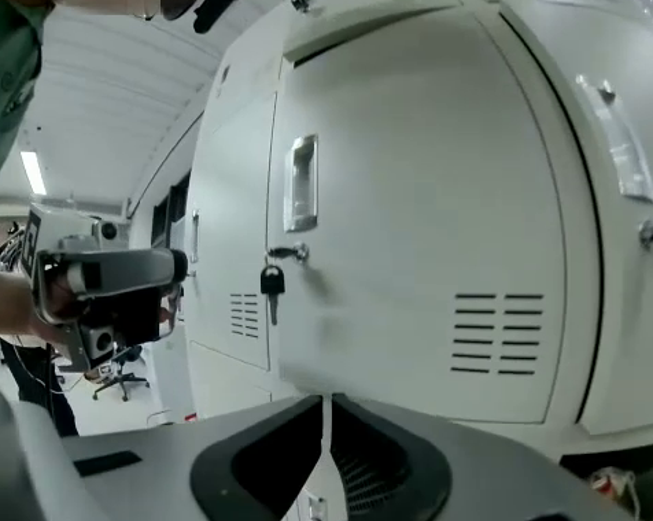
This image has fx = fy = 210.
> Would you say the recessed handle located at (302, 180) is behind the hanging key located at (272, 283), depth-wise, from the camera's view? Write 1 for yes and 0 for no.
1
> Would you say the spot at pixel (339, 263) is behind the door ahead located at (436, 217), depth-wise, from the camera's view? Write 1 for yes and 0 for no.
1
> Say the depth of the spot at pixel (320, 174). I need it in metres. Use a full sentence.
Looking through the camera, the spot at pixel (320, 174) is about 0.21 m away.
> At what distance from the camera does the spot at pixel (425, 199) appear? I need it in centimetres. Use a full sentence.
The range from the camera to the spot at pixel (425, 199) is 16 cm.
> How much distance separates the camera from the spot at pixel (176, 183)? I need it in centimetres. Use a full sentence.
The estimated depth of the spot at pixel (176, 183) from the camera is 251 cm.
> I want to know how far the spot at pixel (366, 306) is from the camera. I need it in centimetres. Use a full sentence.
From the lens, the spot at pixel (366, 306) is about 17 cm away.
